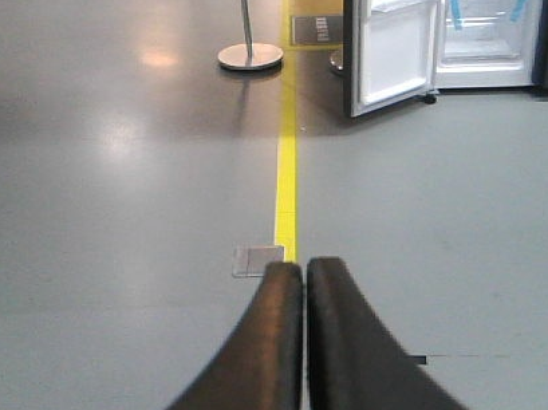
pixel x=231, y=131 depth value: 217 centimeters
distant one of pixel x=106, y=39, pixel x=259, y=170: pixel x=106, y=39
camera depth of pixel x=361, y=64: 199 centimeters
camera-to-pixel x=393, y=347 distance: 9 centimeters
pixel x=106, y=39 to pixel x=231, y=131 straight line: 120 centimeters
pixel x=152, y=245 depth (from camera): 167 centimeters
